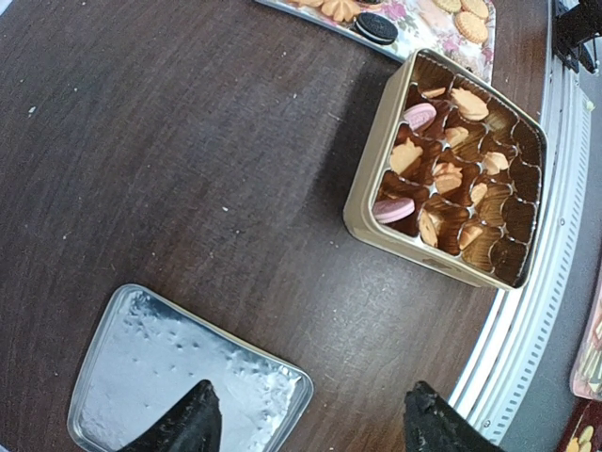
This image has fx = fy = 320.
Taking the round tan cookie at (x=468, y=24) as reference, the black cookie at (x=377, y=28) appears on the left side in the photo.
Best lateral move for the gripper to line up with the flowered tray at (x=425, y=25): right.
